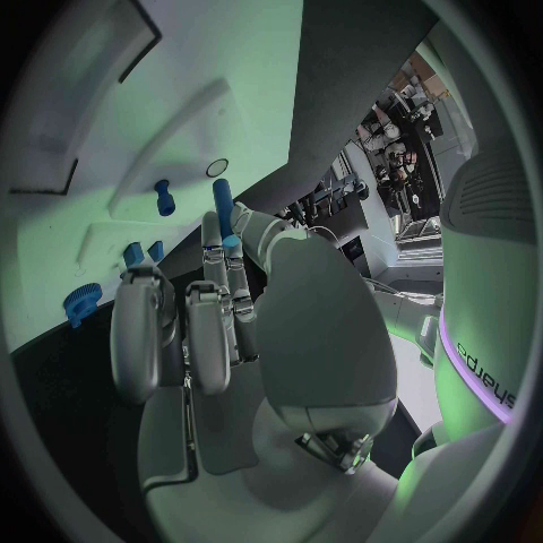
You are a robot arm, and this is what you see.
Input: Give the depth of the surface at <164, 189> relative to the camera. Report lengths in cm. Tell me briefly.
Output: The surface at <164, 189> sits about 9cm away.
Input: Which of the two, the surface at <269, 138> or the surface at <334, 188>, is further from the camera? Tell me briefly.
Output: It would be the surface at <334, 188>.
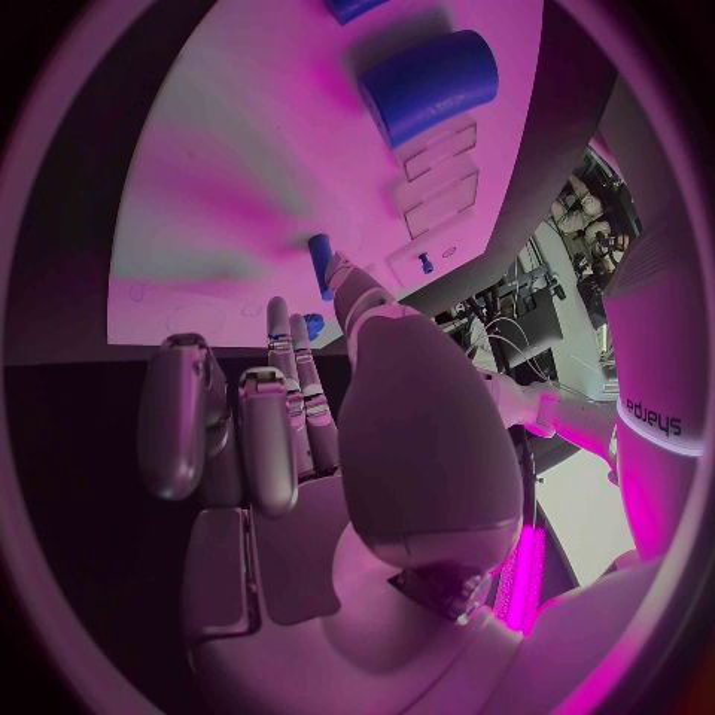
Input: Give the depth of the surface at <289, 180> relative to the camera. Report lengths in cm. Tell me briefly.
Output: The surface at <289, 180> sits about 10cm away.
Input: Which of the two, the surface at <301, 145> or the surface at <303, 182>, is further from the camera? Tell me briefly.
Output: It would be the surface at <303, 182>.
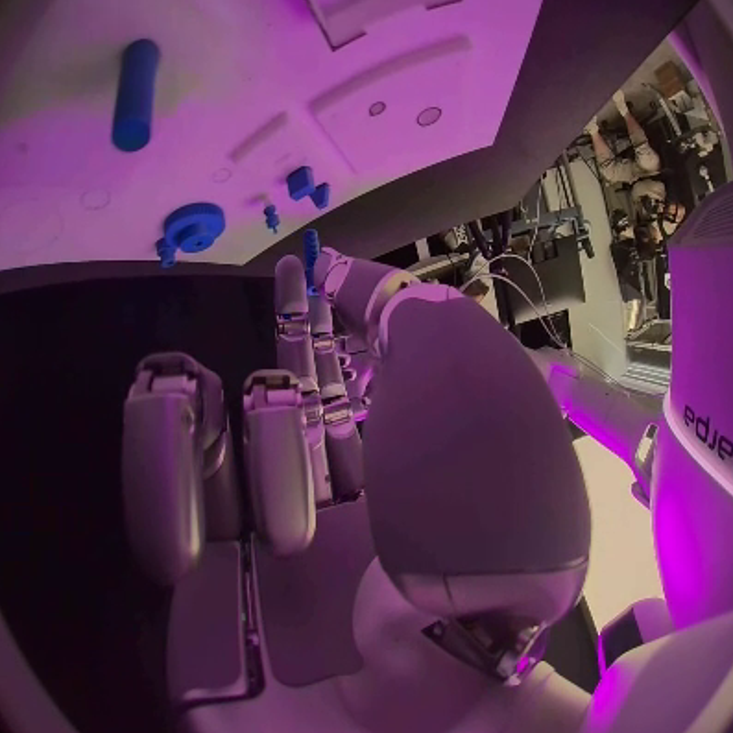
Input: Give the depth of the surface at <501, 100> relative to the camera. Report lengths in cm. Tell me briefly.
Output: The surface at <501, 100> sits about 15cm away.
Input: Which of the two, the surface at <204, 185> or the surface at <229, 133>, is further from the camera? Tell me briefly.
Output: It would be the surface at <204, 185>.
